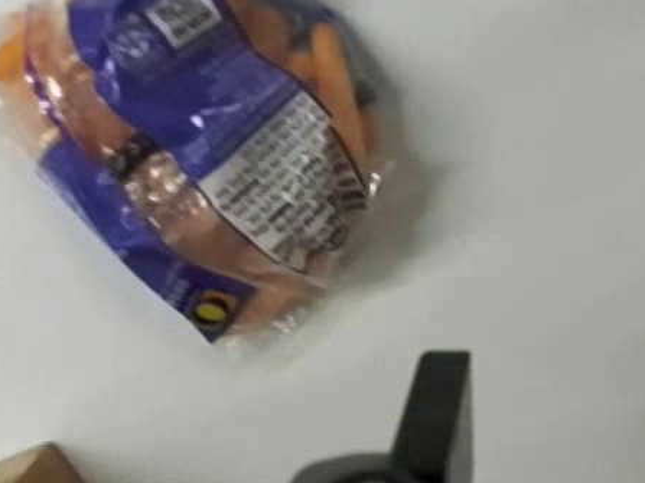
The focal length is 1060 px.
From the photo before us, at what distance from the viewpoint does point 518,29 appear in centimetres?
28.0

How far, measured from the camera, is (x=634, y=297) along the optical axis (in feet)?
0.992

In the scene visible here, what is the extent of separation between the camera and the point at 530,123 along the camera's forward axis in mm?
288

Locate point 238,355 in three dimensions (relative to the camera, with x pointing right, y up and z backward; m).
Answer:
(-0.024, -0.035, -0.336)

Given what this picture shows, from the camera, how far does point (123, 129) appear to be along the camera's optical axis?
0.893 ft

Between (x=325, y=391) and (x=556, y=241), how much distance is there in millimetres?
88

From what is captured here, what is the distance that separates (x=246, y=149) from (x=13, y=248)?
0.100m

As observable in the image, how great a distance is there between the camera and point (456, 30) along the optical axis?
0.929 feet

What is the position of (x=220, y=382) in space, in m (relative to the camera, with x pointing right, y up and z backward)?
(-0.030, -0.044, -0.341)

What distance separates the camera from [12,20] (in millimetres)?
299

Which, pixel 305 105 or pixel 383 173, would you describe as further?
pixel 383 173

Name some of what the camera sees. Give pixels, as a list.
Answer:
- clear bag (201, 117)

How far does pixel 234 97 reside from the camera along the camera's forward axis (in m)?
0.269

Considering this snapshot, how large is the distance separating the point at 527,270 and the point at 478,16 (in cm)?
7.5

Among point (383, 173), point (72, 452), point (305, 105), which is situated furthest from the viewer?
point (72, 452)

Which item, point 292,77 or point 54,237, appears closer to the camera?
point 292,77

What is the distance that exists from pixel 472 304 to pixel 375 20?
0.087 meters

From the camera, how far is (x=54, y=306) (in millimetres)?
341
